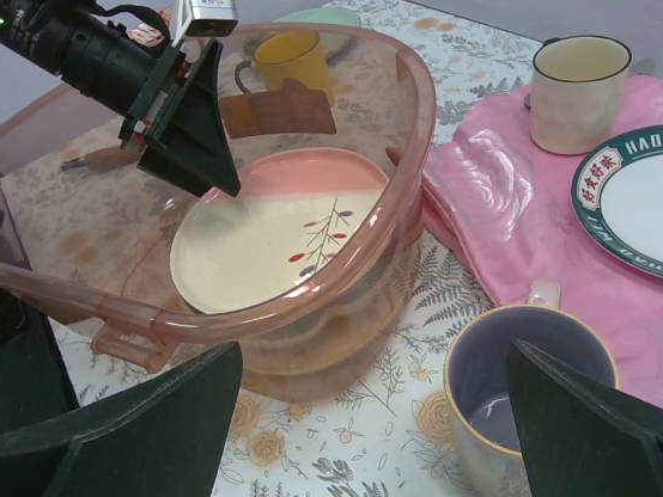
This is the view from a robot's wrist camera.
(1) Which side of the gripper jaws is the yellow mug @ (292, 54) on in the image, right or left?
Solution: left
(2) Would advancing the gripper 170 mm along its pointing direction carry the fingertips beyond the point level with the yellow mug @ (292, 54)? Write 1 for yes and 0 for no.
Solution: 0
